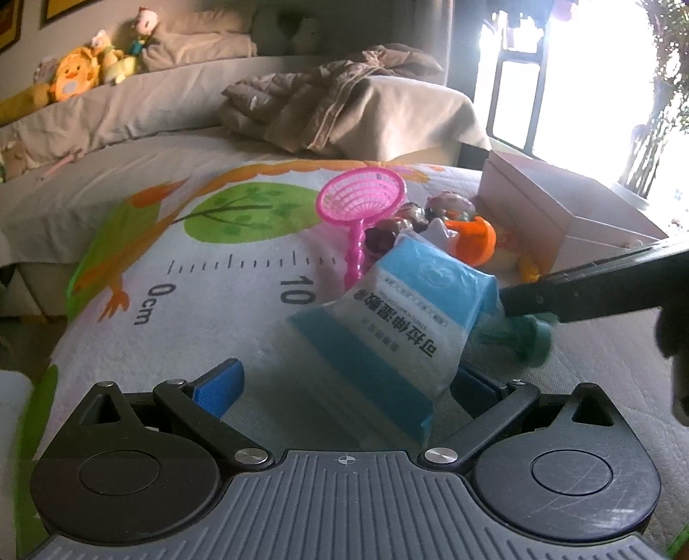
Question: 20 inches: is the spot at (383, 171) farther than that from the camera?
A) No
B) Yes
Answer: A)

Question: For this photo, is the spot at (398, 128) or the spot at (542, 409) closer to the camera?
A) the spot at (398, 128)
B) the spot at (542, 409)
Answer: B)

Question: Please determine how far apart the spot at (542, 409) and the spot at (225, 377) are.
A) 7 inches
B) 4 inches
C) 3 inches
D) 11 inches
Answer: B)

